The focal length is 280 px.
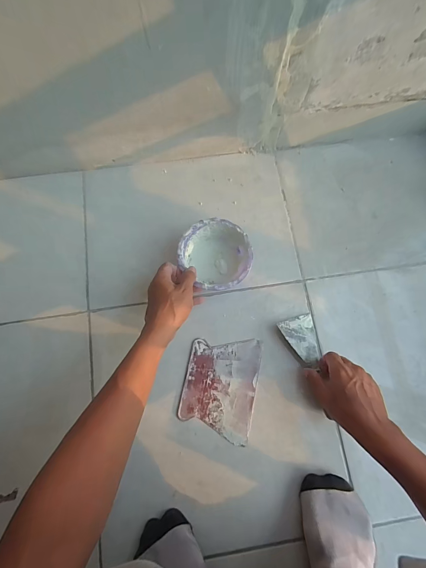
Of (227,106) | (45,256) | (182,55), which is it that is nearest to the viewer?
(182,55)

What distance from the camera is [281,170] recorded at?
0.585 metres

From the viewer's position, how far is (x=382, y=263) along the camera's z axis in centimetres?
54.3

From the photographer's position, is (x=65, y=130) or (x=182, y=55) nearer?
(x=182, y=55)

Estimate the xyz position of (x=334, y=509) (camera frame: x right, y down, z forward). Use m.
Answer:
(0.181, 0.335, 0.417)

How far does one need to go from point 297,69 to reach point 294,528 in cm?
69.6

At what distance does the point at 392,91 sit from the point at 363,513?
69.0cm

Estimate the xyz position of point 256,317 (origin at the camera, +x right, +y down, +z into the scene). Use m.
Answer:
(0.079, 0.061, 0.513)

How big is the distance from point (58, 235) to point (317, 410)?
566 millimetres

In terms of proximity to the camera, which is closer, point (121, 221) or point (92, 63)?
point (92, 63)

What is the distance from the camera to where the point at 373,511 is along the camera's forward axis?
0.437 meters

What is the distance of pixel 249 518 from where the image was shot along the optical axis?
43.6 cm

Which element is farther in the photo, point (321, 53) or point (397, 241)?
point (397, 241)

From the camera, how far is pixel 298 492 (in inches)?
17.46

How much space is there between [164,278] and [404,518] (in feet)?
1.755

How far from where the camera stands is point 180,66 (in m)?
0.397

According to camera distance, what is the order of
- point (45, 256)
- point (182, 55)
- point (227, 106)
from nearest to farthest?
point (182, 55) → point (227, 106) → point (45, 256)

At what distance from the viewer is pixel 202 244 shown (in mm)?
533

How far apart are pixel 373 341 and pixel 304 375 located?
0.482ft

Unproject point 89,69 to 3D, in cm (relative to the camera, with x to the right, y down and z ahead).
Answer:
(-17.4, -30.3, 39.7)

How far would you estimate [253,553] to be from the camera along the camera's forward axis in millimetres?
421

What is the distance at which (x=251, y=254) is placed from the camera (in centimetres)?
48.3

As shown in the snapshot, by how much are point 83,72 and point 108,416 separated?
461mm
